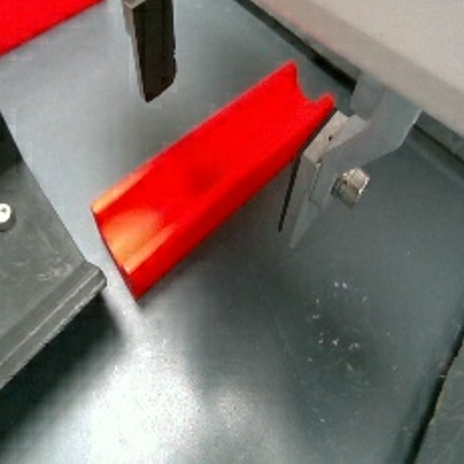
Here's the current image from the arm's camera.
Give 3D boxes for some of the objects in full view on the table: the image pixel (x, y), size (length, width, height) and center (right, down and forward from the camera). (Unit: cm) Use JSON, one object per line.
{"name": "red plastic channel block", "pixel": [166, 206], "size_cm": [14.8, 4.0, 2.4], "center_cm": [-0.4, -3.3, 18.4]}

